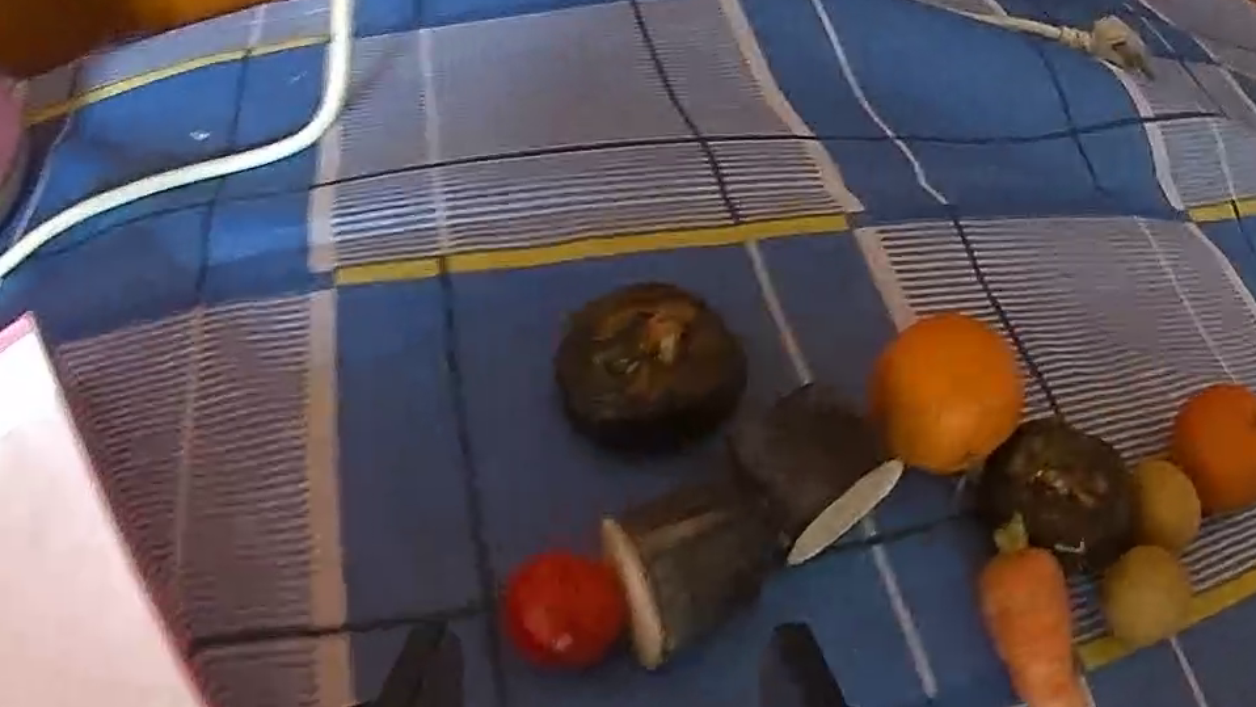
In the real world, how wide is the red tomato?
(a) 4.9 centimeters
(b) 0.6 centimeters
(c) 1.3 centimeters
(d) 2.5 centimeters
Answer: (d) 2.5 centimeters
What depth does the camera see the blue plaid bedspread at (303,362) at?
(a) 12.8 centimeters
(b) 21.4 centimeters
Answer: (b) 21.4 centimeters
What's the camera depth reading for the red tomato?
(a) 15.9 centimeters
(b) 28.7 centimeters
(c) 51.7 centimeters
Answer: (a) 15.9 centimeters
